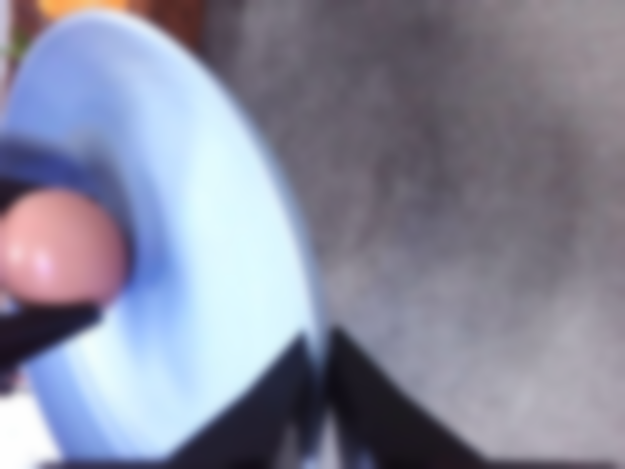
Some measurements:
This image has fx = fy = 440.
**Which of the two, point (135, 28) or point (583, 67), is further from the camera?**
point (583, 67)

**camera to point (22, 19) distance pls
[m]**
about 0.347 m

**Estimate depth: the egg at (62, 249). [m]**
about 0.162 m

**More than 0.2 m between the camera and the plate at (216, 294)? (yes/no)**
no

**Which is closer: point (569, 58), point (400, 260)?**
point (569, 58)

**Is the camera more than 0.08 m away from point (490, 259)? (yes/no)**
yes

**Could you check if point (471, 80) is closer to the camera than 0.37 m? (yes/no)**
yes

